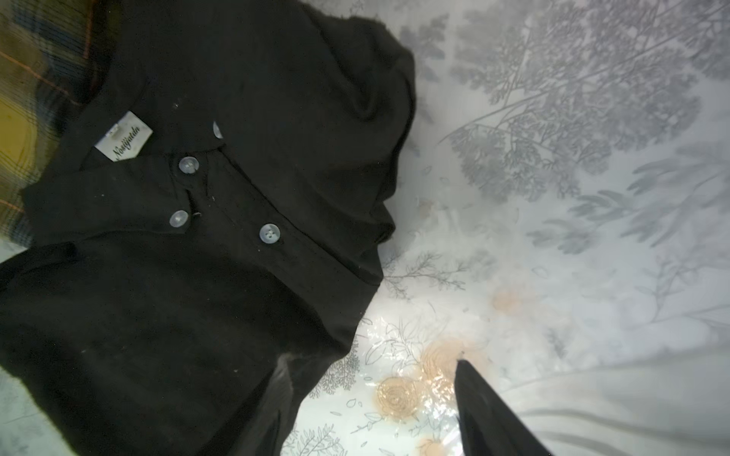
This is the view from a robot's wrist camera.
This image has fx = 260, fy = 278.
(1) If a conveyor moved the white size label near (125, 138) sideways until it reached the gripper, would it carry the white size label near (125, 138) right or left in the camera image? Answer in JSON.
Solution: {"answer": "right"}
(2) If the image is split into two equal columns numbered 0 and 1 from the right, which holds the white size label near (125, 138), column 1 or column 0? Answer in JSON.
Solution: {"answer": "column 1"}
